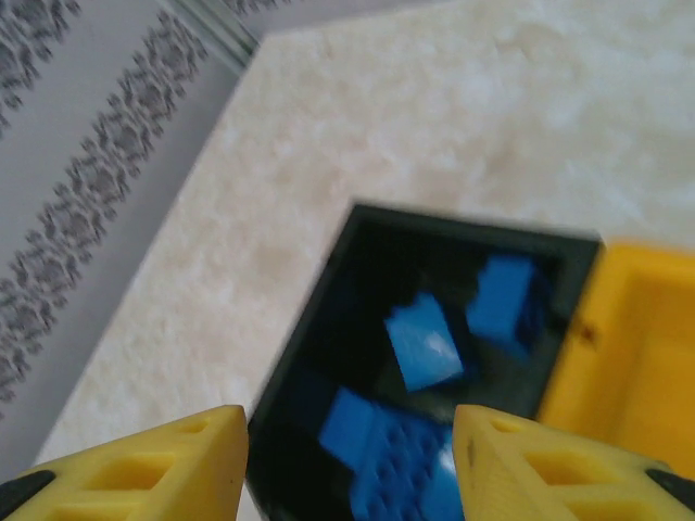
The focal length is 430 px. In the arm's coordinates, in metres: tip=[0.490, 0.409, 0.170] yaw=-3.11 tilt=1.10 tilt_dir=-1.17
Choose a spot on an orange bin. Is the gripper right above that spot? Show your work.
Orange bin: pixel (647, 407)
Where the gripper would land: (534, 471)
Error right in the picture ≈ 0.053 m
Error up in the picture ≈ 0.021 m
Picture right, in the arm's axes = (cos(yaw), sin(yaw)) = (cos(-3.11), sin(-3.11)) = (-1.000, -0.032)
Picture up, in the arm's axes = (-sin(yaw), cos(yaw)) = (0.032, -1.000)
Move = error right × picture right + error up × picture up = 0.053 × (-1.000, -0.032) + 0.021 × (0.032, -1.000) = (-0.052, -0.023) m
Goal = tip + move = (0.490, 0.409) + (-0.052, -0.023) = (0.438, 0.386) m
Distance to move = √((-0.052)² + (-0.023)²) = 0.057 m
Lined up (within 0.02 m)? 0.057 ≥ 0.02, so no
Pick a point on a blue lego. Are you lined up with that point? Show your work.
Blue lego: pixel (424, 344)
Where the gripper would land: (534, 471)
Error right in the picture ≈ -0.032 m
Error up in the picture ≈ 0.058 m
Picture right, in the arm's axes = (cos(yaw), sin(yaw)) = (cos(-3.11), sin(-3.11)) = (-1.000, -0.032)
Picture up, in the arm's axes = (-sin(yaw), cos(yaw)) = (0.032, -1.000)
Move = error right × picture right + error up × picture up = -0.032 × (-1.000, -0.032) + 0.058 × (0.032, -1.000) = (0.034, -0.057) m
Goal = tip + move = (0.490, 0.409) + (0.034, -0.057) = (0.524, 0.352) m
Distance to move = √(0.034² + (-0.057)²) = 0.066 m
Lined up (within 0.02 m)? 0.066 ≥ 0.02, so no
